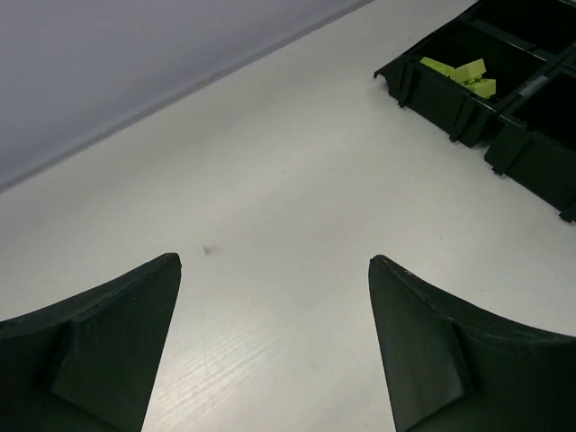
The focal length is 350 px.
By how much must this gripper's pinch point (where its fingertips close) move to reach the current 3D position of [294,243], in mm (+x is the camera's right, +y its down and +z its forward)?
(18, 9, 266)

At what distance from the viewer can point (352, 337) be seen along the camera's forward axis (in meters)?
0.36

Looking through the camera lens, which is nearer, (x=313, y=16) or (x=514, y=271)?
(x=514, y=271)

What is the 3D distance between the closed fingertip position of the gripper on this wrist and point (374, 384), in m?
0.25

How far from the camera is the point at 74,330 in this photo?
0.08 m

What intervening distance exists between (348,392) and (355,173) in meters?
0.26

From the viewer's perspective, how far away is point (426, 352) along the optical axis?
8.7 cm

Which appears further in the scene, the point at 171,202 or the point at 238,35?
the point at 238,35

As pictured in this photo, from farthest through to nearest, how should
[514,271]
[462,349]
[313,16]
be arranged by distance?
1. [313,16]
2. [514,271]
3. [462,349]

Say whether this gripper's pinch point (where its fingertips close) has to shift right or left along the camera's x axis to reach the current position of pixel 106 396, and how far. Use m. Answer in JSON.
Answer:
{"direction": "left", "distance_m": 0.041}

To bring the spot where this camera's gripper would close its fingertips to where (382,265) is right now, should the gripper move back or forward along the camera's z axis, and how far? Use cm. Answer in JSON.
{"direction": "back", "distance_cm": 2.2}

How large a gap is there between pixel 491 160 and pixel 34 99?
0.60 m

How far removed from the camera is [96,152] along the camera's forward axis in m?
0.51

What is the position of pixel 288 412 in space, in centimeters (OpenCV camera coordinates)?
(0.4, 18.1, 33.2)

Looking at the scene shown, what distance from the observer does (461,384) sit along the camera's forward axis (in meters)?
0.07

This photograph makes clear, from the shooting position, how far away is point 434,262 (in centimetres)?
39.0

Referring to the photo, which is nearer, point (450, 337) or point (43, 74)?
point (450, 337)

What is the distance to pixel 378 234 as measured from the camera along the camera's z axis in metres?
0.41

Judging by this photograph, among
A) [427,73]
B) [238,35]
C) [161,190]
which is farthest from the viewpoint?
[238,35]

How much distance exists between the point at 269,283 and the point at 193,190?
167mm

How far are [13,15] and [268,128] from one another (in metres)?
0.32

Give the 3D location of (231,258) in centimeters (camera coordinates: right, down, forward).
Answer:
(-6.2, 4.4, 41.3)

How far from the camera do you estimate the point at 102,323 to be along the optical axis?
8.9cm

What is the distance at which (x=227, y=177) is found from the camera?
470 millimetres

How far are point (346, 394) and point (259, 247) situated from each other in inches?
7.16

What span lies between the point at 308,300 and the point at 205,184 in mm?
206

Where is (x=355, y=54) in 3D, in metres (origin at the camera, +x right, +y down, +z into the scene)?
(0.115, -0.272, 0.569)
